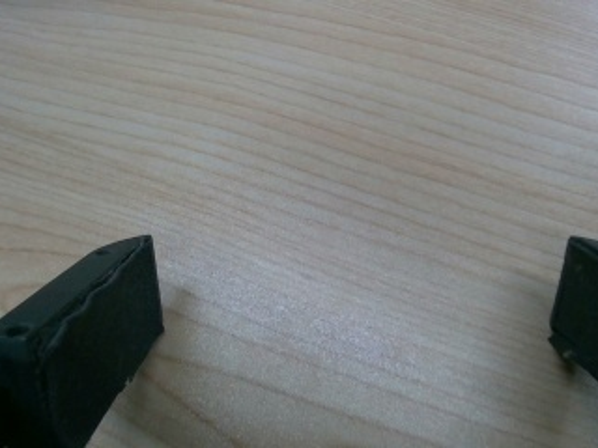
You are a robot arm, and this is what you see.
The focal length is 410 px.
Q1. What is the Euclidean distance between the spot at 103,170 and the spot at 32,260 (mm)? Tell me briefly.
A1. About 30 mm.

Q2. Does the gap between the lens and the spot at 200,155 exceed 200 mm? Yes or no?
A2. No

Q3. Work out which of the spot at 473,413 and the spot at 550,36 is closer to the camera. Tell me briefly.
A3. I'd say the spot at 473,413.

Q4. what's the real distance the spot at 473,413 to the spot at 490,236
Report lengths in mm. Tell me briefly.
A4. About 43 mm.

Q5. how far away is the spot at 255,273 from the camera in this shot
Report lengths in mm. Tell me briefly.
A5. About 101 mm.

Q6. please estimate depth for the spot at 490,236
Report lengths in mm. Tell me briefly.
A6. Approximately 102 mm.

